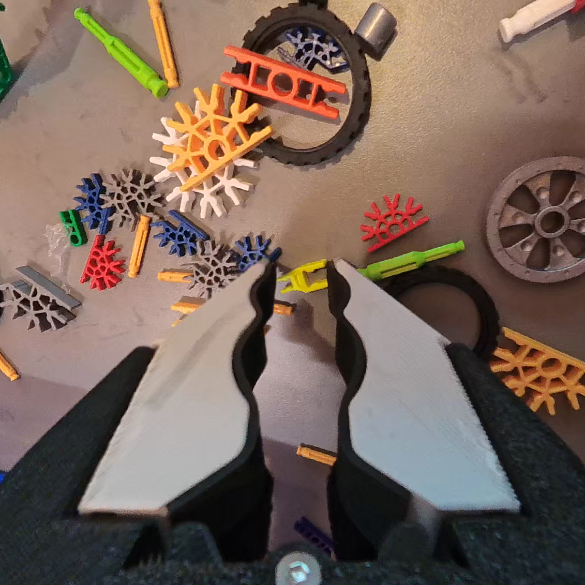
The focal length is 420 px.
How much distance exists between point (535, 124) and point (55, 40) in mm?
164

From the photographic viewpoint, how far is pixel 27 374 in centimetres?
20.0

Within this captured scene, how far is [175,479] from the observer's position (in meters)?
0.066

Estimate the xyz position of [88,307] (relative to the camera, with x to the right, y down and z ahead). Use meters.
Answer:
(-0.088, 0.007, 0.182)

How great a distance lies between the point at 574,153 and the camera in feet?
0.417

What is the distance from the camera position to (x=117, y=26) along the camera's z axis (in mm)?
148

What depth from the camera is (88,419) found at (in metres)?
0.077

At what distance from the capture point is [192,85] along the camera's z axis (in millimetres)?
148

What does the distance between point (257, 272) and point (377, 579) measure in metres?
0.087

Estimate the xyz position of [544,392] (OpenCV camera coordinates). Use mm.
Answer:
(89, 36, 142)

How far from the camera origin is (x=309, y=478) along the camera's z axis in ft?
0.594

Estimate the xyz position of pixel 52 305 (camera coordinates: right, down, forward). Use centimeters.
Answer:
(-10.1, 0.7, 17.9)

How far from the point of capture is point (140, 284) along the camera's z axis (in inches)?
6.83

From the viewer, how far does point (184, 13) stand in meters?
0.142

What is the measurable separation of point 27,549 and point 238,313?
62mm
